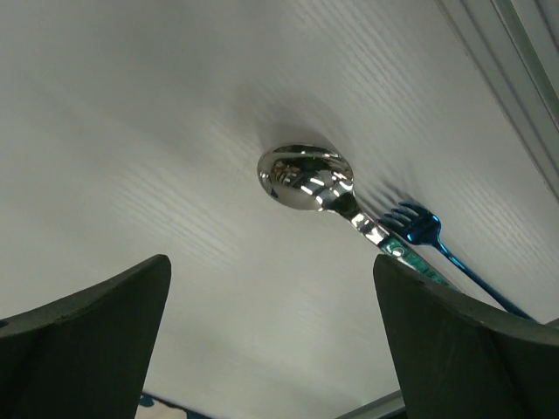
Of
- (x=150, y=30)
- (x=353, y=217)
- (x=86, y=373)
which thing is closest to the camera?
(x=86, y=373)

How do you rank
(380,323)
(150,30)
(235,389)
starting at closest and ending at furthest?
(150,30) < (380,323) < (235,389)

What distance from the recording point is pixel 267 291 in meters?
0.249

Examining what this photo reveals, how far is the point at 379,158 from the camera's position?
190 millimetres

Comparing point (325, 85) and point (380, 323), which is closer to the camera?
point (325, 85)

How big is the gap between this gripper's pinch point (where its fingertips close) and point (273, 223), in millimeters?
66

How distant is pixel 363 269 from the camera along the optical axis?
0.784ft

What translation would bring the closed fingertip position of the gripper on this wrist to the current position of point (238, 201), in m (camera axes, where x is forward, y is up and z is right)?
(0.054, 0.027, -0.020)

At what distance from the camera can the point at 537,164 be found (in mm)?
197

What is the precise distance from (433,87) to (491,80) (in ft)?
0.097

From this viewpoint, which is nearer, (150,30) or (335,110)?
(150,30)

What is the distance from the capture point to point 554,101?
176 mm

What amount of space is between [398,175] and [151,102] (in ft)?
0.456

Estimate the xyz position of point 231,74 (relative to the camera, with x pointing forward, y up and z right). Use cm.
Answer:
(16.3, 6.6, -2.3)

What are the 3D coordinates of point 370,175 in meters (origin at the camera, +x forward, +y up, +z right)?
(0.196, 0.021, 0.052)

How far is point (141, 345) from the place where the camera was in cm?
11.6

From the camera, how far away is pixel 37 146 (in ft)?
0.589

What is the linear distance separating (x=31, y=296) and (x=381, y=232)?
248 millimetres

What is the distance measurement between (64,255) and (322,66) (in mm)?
199

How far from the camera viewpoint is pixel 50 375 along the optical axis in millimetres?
70

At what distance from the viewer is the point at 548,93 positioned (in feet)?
0.571

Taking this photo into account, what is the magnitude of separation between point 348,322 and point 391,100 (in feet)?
0.576

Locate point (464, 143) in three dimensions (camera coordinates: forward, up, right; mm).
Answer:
(187, 38, 102)

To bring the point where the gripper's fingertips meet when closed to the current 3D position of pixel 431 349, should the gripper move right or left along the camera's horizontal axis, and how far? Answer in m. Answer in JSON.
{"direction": "right", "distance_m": 0.046}

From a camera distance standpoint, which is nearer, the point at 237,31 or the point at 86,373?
the point at 86,373

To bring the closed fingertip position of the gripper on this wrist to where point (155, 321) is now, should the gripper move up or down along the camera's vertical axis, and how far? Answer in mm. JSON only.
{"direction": "down", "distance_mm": 22}

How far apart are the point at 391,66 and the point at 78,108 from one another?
0.156m
